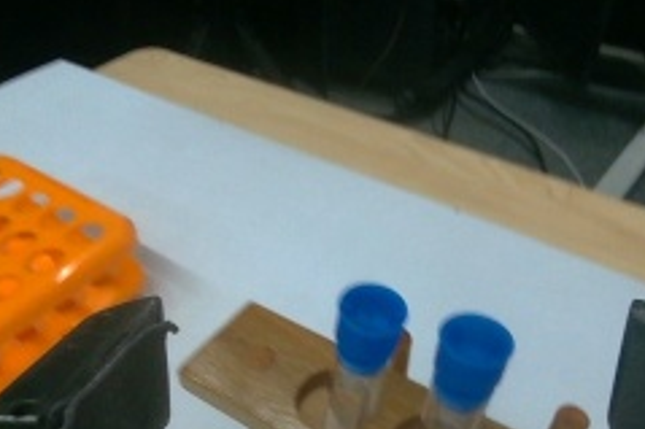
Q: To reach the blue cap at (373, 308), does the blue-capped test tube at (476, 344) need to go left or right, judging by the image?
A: Left
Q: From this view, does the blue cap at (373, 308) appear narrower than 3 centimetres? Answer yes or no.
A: Yes
